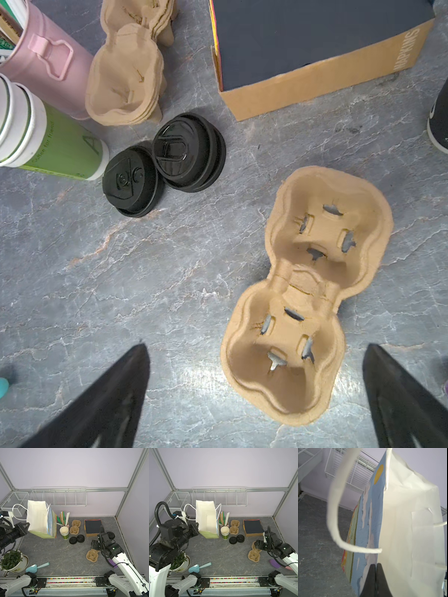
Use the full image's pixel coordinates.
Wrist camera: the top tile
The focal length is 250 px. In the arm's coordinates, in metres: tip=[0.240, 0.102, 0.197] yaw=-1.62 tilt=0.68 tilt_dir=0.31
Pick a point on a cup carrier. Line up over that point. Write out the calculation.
Cup carrier: pixel (327, 232)
Where the gripper would land: (297, 301)
Offset right in the image: about 0.030 m
Offset up in the image: about 0.063 m
Image right, in the arm's axes = (cos(yaw), sin(yaw)) = (cos(-1.62), sin(-1.62)) = (-0.049, -0.999)
Image up, in the arm's axes = (-sin(yaw), cos(yaw)) = (0.999, -0.049)
Move = offset right * image right + offset up * image up = 0.030 * (-0.049, -0.999) + 0.063 * (0.999, -0.049) = (0.061, -0.033) m
New position = tip + move = (0.240, 0.102) + (0.061, -0.033) = (0.301, 0.069) m
Length of the move = sqrt(0.061^2 + (-0.033)^2) = 0.069 m
Lined up already (within 0.02 m)? 0.069 >= 0.02, so no
